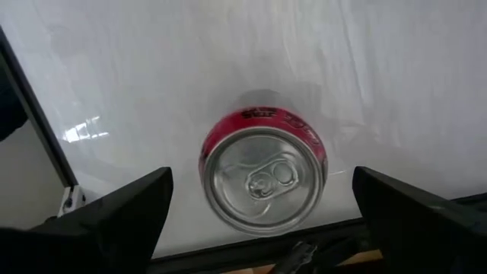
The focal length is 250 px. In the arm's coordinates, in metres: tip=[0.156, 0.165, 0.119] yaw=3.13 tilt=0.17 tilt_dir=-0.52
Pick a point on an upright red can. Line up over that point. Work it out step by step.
Upright red can: at (263, 179)
Where the gripper would land: (267, 167)
Error right in the picture ≈ -0.001 m
Error up in the picture ≈ -0.005 m
Picture right, in the arm's axes = (cos(yaw), sin(yaw)) = (cos(3.13), sin(3.13)) = (-1.000, 0.012)
Picture up, in the arm's axes = (-sin(yaw), cos(yaw)) = (-0.012, -1.000)
Move = error right · picture right + error up · picture up = -0.001 · (-1.000, 0.012) + (-0.005) · (-0.012, -1.000) = (0.001, 0.005) m
Goal = tip + move = (0.156, 0.165) + (0.001, 0.005) = (0.157, 0.170) m
Length of the move = √(0.001² + 0.005²) = 0.005 m
Lined up to begin with (within 0.02 m)? 0.005 < 0.02, so yes
